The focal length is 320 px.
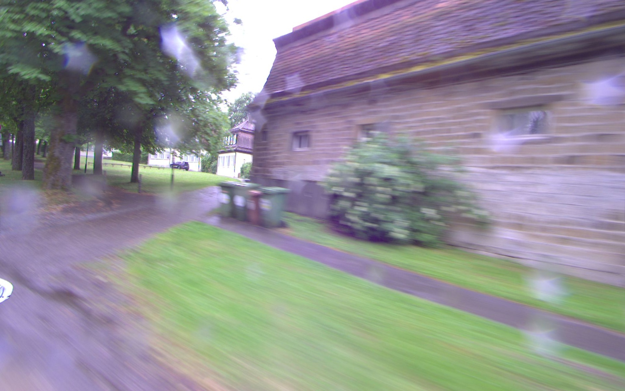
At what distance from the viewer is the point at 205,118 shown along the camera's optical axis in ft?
61.3

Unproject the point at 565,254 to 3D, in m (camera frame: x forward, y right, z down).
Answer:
(6.47, 5.06, 0.97)

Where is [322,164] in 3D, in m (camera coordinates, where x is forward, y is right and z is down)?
(11.25, 0.28, -1.35)

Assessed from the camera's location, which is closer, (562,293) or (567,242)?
(562,293)

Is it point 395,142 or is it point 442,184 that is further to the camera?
point 395,142

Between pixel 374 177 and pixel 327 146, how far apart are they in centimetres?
326

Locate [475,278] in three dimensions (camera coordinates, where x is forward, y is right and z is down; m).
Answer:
(5.50, 2.76, 1.22)

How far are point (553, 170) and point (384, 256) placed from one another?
3867 millimetres

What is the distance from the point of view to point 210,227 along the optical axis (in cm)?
826

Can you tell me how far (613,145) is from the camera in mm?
5985

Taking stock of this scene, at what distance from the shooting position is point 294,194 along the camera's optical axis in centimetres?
1109

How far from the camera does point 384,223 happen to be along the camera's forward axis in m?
7.34

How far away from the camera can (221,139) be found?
2146 centimetres

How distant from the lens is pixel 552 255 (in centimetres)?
660

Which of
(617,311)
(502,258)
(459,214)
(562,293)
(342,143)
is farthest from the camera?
(342,143)

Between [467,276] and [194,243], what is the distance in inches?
212

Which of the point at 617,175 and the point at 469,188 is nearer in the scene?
the point at 617,175

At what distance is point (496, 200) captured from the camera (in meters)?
7.34

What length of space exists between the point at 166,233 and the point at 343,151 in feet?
19.2

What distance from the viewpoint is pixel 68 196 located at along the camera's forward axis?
1032 cm

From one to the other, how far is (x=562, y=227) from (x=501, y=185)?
55.0 inches

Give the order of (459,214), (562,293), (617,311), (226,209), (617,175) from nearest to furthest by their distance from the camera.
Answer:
(617,311) → (562,293) → (617,175) → (459,214) → (226,209)

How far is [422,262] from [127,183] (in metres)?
21.6
